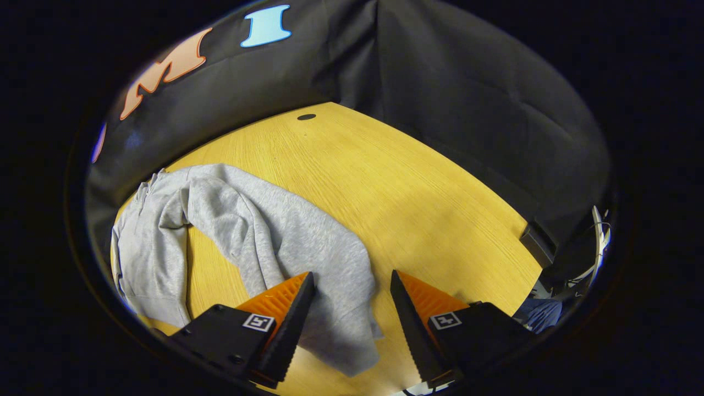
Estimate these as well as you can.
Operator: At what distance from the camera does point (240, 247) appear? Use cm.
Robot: 15.0
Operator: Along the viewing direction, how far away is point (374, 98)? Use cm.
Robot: 61.9
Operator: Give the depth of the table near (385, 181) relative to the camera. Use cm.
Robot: 22.8
